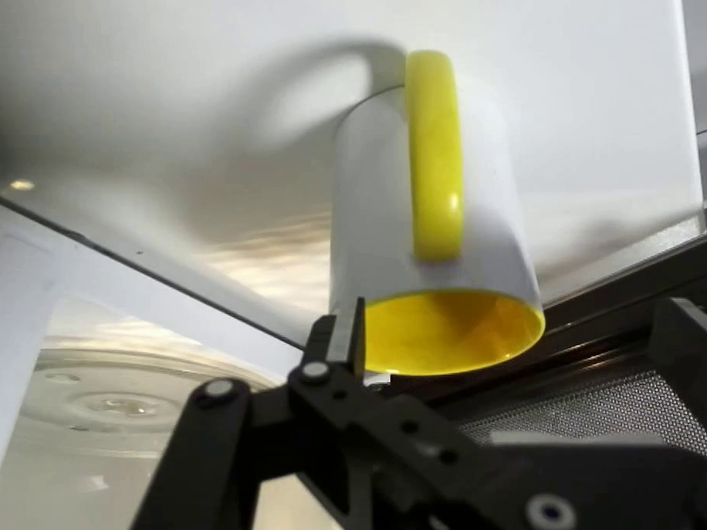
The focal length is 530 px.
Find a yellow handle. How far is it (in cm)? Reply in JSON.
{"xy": [431, 95], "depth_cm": 16.5}
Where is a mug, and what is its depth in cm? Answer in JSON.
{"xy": [428, 253], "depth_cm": 16.5}
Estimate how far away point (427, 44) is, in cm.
20.0
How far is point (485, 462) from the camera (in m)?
0.081
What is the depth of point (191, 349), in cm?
33.5
